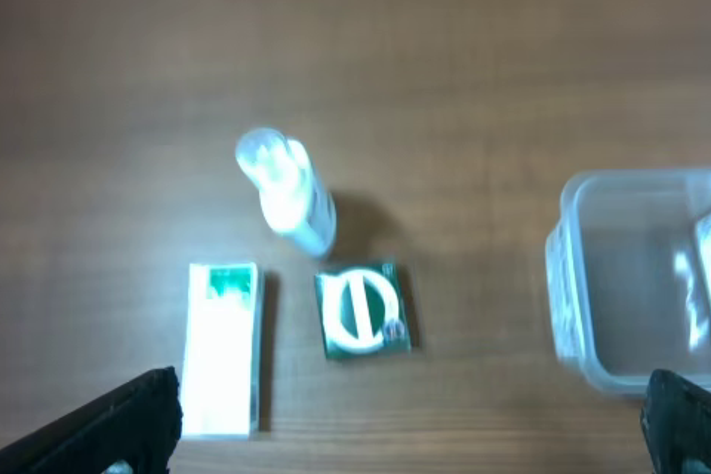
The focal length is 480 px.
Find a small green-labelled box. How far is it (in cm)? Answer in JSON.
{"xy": [365, 328], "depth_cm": 34.6}
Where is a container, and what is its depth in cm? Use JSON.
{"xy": [631, 317], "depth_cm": 36.8}
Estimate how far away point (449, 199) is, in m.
0.401
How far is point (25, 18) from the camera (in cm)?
47.1
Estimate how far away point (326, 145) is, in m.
0.420
